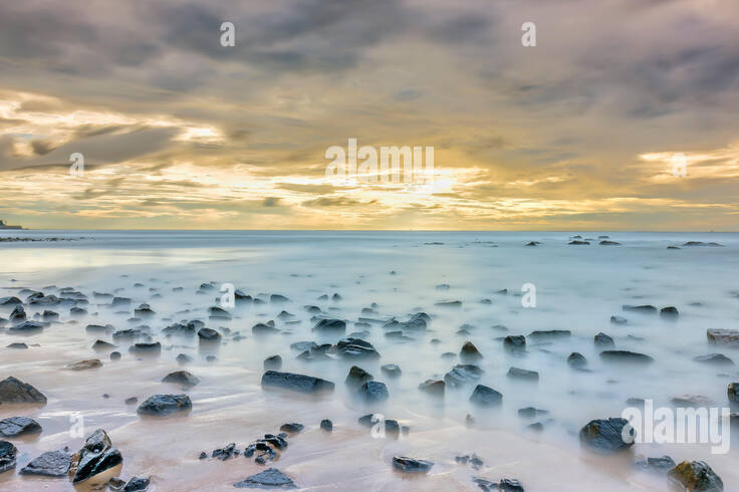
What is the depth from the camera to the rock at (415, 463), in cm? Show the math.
Edges: (391, 461), (431, 468)
Actual span across the line of sight ≈ 35.8 cm
Span in pixels = √((431 − 391)² + (468 − 461)²) = 41 px
Focal length ≈ 500 px
Depth = focal length × actual span / span in pixels = 500 × 35.8 / 41 = 436.6 cm
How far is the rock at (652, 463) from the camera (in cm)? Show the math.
Edges: (633, 464), (675, 464)
Actual span across the line of sight ≈ 37.7 cm
Span in pixels = 675 − 633 = 42 px
Depth = focal length × actual span / span in pixels = 500 × 37.7 / 42 = 448.8 cm
